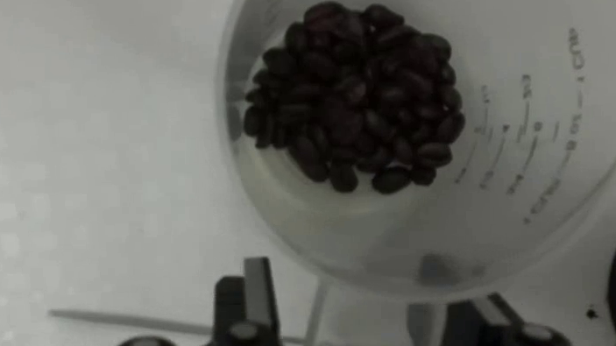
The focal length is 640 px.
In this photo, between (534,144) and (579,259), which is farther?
(579,259)

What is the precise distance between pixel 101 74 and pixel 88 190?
0.038 metres

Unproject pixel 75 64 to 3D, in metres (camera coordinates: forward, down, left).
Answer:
(0.205, -0.036, 0.075)

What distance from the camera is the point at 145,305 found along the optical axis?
0.689 ft

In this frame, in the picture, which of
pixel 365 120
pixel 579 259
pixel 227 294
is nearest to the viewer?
pixel 227 294

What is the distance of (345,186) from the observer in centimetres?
20.0

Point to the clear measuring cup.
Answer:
(526,26)

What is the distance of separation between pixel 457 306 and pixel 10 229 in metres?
0.144

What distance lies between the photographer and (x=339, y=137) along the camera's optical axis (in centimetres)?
19.4

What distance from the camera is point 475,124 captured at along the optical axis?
195mm

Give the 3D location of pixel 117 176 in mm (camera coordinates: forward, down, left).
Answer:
(208, 1, 63)

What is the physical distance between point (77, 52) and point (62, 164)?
37 mm

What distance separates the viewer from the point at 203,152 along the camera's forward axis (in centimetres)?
21.1

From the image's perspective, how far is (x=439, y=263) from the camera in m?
0.169

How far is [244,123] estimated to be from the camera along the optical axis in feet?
0.653

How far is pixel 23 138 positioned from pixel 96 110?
2.6 cm

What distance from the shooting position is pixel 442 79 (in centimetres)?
19.7

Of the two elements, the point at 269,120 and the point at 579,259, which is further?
the point at 579,259
